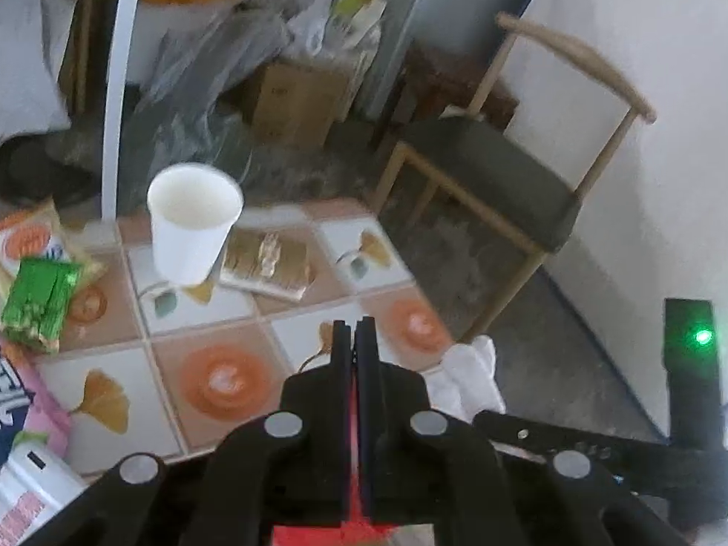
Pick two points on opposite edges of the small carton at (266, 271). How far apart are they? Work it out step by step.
Real size ≈ 6.1 cm
Endpoints: (260, 295), (277, 232)
Size in the image = √((277 − 260)² + (295 − 232)²) = 65 px
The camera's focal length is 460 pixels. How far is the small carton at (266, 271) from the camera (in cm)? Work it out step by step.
Depth = focal length × real size ÷ size in the image = 460 × 6.1 ÷ 65 = 43.2 cm
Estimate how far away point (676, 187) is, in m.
1.07
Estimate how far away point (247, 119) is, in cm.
143.1
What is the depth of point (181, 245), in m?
0.33
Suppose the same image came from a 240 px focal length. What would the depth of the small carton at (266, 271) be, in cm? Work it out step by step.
Depth = focal length × real size ÷ size in the image = 240 × 6.1 ÷ 65 = 22.5 cm
